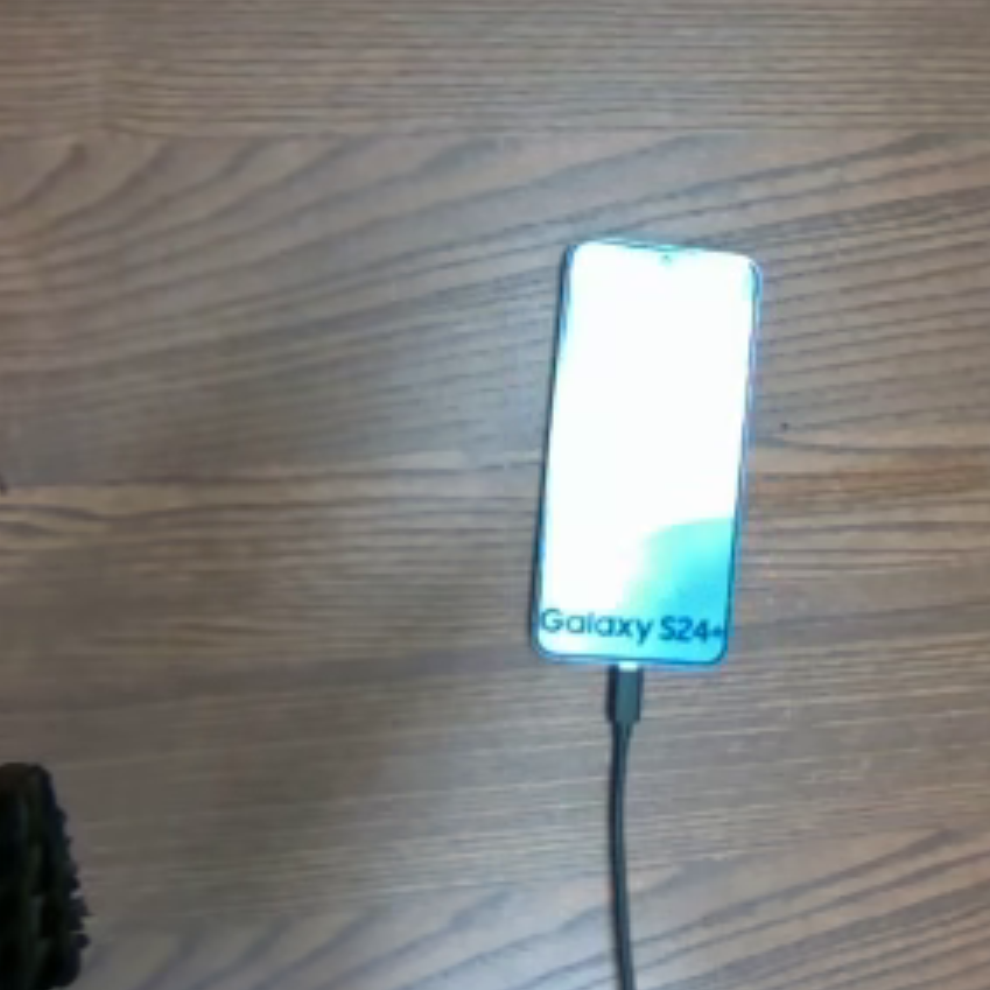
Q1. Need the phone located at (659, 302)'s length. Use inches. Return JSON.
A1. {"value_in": 6.2}

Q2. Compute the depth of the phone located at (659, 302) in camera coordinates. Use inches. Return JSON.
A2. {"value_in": 17.2}

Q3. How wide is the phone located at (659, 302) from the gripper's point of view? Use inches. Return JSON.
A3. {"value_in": 3.0}

